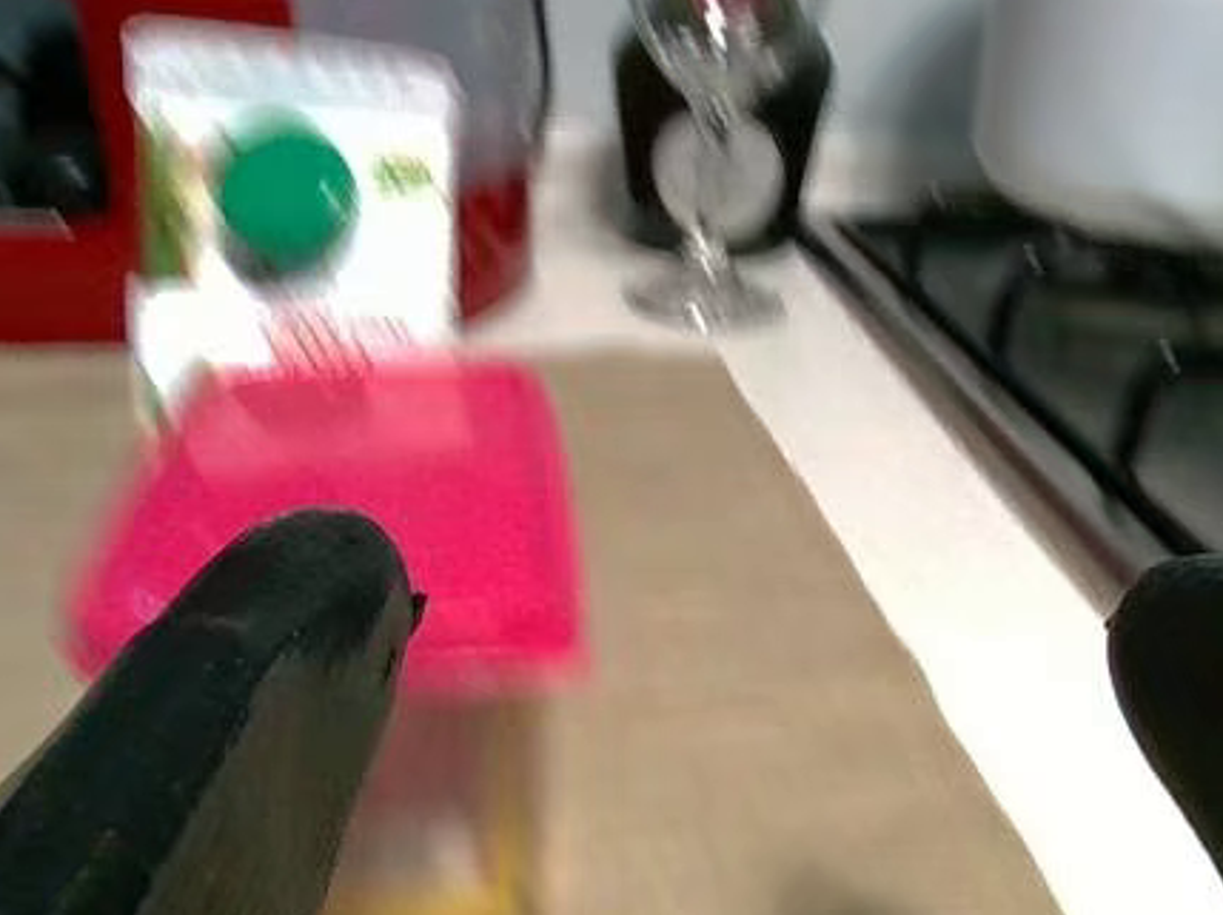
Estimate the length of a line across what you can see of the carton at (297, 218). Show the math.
Real size ≈ 6.5 cm
Opposite edges: (144, 221), (452, 215)
Apparent size = sqrt((452 - 144)^2 + (221 - 215)^2) = 308 px
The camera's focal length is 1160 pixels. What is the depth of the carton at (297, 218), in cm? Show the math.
Distance from the camera = focal length * real size / apparent size = 1160 * 6.5 / 308 = 24.5 cm
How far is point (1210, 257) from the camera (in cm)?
42.9
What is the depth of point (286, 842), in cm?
7.4
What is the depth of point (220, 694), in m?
0.067
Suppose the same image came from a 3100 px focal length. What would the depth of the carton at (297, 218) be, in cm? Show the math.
Distance from the camera = focal length * real size / apparent size = 3100 * 6.5 / 308 = 65.4 cm
